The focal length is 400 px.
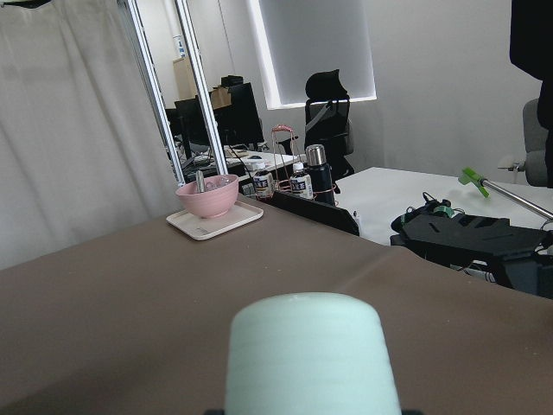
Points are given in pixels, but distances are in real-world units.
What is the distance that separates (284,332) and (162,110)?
6.393ft

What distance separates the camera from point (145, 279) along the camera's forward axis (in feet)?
2.976

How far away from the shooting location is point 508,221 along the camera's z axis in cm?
76.7

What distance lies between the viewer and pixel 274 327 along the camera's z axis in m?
0.125

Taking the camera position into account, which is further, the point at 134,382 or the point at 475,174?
the point at 475,174

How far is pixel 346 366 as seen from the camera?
0.375 feet

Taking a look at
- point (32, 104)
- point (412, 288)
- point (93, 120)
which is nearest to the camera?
point (412, 288)

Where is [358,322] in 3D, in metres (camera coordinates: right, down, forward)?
(0.025, 0.037, 0.126)

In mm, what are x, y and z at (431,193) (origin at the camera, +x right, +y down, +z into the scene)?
(511, -43, 1327)

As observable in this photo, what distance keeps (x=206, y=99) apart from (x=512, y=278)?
107.8cm

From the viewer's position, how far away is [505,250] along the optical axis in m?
0.669

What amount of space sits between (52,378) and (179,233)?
57.0 centimetres

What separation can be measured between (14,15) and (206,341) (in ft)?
5.323

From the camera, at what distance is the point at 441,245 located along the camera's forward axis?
732 millimetres

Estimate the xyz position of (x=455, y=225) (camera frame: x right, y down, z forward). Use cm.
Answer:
(35.5, 3.8, 79.7)

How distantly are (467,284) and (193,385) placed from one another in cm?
44.1

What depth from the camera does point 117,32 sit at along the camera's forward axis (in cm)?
177.6

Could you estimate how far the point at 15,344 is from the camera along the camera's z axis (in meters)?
0.748

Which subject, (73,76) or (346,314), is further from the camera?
(73,76)

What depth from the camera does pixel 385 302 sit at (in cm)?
63.6

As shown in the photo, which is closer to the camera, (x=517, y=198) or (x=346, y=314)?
(x=346, y=314)

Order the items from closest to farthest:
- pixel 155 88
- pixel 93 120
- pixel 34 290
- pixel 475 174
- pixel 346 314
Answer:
pixel 346 314 → pixel 34 290 → pixel 475 174 → pixel 93 120 → pixel 155 88
